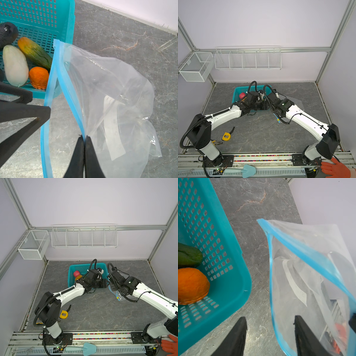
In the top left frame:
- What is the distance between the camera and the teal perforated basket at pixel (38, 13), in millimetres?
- About 282mm
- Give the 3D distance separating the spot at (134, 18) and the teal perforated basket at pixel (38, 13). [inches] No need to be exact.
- About 16in
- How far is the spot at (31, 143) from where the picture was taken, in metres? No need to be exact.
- About 0.26m
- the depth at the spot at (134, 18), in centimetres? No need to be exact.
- About 45cm
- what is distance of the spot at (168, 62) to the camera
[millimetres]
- About 444mm
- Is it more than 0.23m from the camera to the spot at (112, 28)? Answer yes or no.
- Yes
